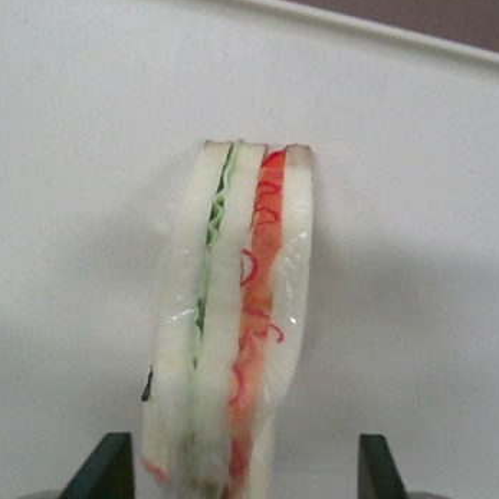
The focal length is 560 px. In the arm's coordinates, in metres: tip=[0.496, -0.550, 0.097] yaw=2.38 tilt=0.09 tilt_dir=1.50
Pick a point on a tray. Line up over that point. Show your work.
Tray: at (25, 92)
Where the gripper would land: (249, 425)
Offset right in the picture: about -0.087 m
Offset up in the picture: about 0.110 m
Picture right, in the arm's axes = (cos(yaw), sin(yaw)) = (cos(2.38), sin(2.38)) = (-0.724, 0.690)
Picture up, in the arm's axes = (-sin(yaw), cos(yaw)) = (-0.690, -0.724)
Move = offset right * picture right + offset up * picture up = -0.087 * (-0.724, 0.690) + 0.110 * (-0.690, -0.724) = (-0.013, -0.140) m
New position = tip + move = (0.496, -0.550) + (-0.013, -0.140) = (0.483, -0.690) m
Distance to move = sqrt((-0.013)^2 + (-0.140)^2) = 0.141 m
Already lined up (within 0.02 m)? 0.141 >= 0.02, so no
